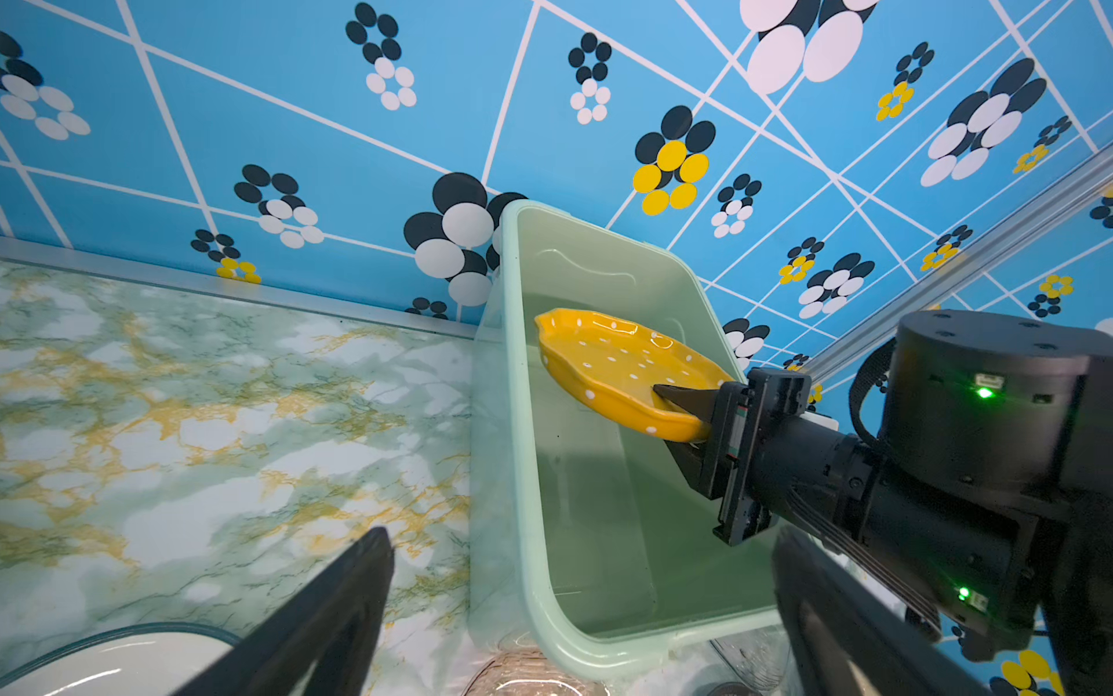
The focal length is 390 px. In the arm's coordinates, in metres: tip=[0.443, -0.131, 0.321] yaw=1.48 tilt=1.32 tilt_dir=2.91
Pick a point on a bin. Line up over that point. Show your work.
Bin: pixel (518, 482)
Where the gripper would land: below the image
Offset right in the image ≈ 0.023 m
Offset up in the image ≈ 0.068 m
Image right, in the arm's axes = (cos(yaw), sin(yaw)) = (cos(1.48), sin(1.48)) = (0.091, 0.996)
Image up, in the arm's axes = (-sin(yaw), cos(yaw)) = (-0.996, 0.091)
Move = offset right × image right + offset up × image up = 0.023 × (0.091, 0.996) + 0.068 × (-0.996, 0.091) = (-0.066, 0.029) m
New position = tip + move = (0.443, -0.131) + (-0.066, 0.029) = (0.377, -0.102) m
Length of the move = √((-0.066)² + 0.029²) = 0.072 m
Already lined up (within 0.02 m)? 0.072 ≥ 0.02, so no
